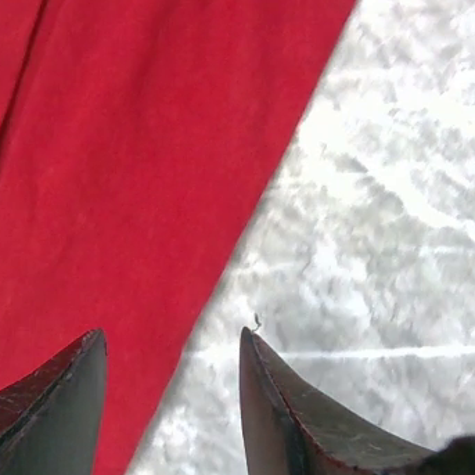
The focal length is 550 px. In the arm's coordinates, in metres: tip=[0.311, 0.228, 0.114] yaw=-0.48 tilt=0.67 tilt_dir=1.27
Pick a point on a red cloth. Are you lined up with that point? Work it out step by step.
Red cloth: pixel (7, 151)
Where the gripper would land if it went straight down: (210, 270)
Offset right in the image: about -0.092 m
Offset up in the image: about 0.051 m
Image right, in the arm's axes = (cos(yaw), sin(yaw)) = (cos(-0.48), sin(-0.48)) = (0.887, -0.462)
Image up, in the arm's axes = (-sin(yaw), cos(yaw)) = (0.462, 0.887)
Move = offset right * image right + offset up * image up = -0.092 * (0.887, -0.462) + 0.051 * (0.462, 0.887) = (-0.058, 0.088) m
New position = tip + move = (0.311, 0.228) + (-0.058, 0.088) = (0.253, 0.316) m
Length of the move = sqrt((-0.058)^2 + 0.088^2) = 0.105 m
Lined up (within 0.02 m)? 0.105 >= 0.02, so no
